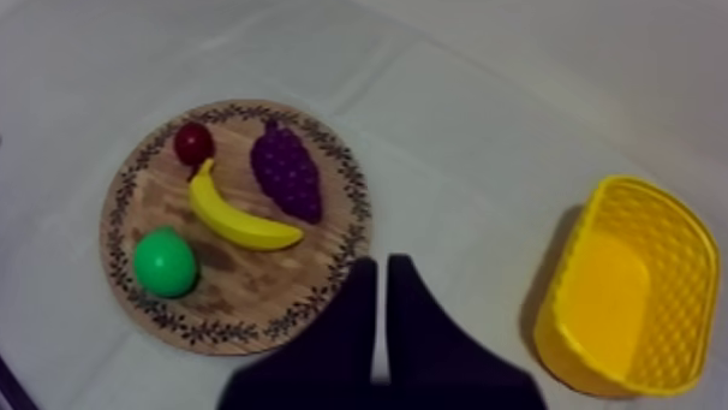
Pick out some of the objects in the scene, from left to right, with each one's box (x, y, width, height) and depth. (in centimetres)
1. round wooden plate: [100, 100, 271, 255], 43.1 cm
2. green toy ball: [133, 226, 65, 72], 38.2 cm
3. red toy cherry: [174, 123, 41, 43], 47.4 cm
4. yellow toy banana: [189, 159, 114, 91], 43.5 cm
5. purple toy grapes: [250, 120, 72, 104], 46.2 cm
6. yellow plastic basket: [535, 177, 183, 220], 48.7 cm

